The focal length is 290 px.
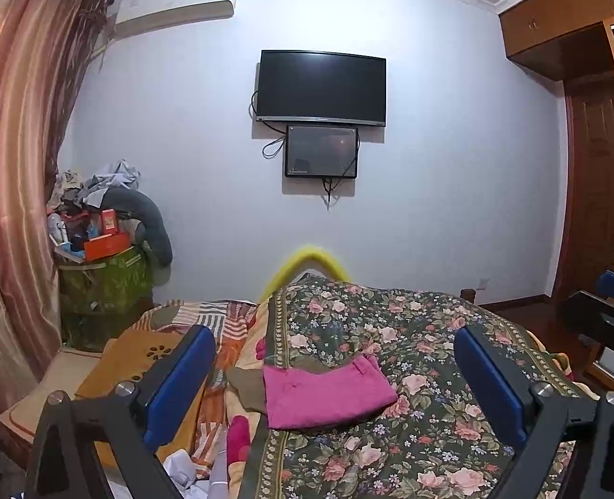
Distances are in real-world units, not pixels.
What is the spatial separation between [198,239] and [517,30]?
2.71 m

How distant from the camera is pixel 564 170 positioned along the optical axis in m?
1.67

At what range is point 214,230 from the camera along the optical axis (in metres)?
1.65

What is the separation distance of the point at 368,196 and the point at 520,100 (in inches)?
59.91

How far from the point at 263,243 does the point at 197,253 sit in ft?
1.38

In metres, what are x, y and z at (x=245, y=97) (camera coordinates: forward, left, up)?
(1.490, 0.376, 0.876)

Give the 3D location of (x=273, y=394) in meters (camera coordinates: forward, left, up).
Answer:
(0.547, 0.074, -0.301)

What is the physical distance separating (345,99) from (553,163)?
188.5 centimetres

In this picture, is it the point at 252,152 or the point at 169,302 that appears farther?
the point at 252,152

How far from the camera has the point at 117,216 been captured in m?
1.30

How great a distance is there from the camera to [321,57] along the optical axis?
1390 millimetres

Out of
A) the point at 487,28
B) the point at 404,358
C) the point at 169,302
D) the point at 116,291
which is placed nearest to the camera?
the point at 404,358

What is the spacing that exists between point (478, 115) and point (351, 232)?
1.23 meters

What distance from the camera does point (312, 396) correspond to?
0.53 metres

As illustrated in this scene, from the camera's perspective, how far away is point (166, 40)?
134.8cm

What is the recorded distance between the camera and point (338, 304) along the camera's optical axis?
0.88 metres

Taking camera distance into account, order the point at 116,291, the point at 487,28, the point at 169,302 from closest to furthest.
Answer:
the point at 169,302
the point at 116,291
the point at 487,28

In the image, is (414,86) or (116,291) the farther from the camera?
(414,86)

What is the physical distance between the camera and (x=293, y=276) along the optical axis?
1.72 meters

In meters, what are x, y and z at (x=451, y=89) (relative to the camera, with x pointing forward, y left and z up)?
(1.529, -0.932, 1.070)

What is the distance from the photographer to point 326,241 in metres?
1.72

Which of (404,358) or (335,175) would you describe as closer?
(404,358)

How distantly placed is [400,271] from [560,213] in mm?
1636
